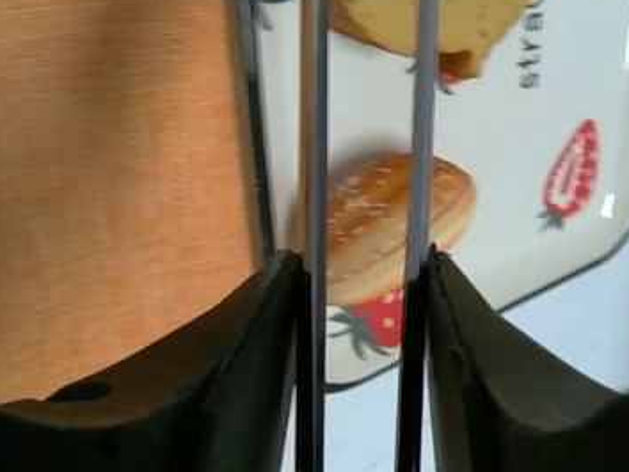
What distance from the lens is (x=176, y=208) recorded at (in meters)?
0.25

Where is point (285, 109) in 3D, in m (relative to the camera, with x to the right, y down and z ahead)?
(-0.011, -0.050, 0.274)

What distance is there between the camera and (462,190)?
0.28 meters

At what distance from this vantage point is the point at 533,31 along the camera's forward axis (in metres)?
0.33

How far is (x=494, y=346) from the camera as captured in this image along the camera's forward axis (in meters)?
0.09

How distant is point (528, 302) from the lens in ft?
1.40

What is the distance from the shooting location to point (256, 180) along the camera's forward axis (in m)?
0.27

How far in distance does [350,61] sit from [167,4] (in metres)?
0.09

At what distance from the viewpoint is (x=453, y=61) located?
11.30 inches

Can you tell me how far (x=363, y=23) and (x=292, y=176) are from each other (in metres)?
0.07

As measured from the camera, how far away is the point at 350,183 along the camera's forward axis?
28.7 centimetres

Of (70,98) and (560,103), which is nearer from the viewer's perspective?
(70,98)

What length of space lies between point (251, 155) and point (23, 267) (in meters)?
0.08

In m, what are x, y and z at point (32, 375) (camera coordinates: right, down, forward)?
(-0.097, 0.048, 0.257)

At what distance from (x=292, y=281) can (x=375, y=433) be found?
10.95 inches

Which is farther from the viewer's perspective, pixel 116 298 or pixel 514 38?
pixel 514 38

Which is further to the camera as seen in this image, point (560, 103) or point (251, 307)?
point (560, 103)
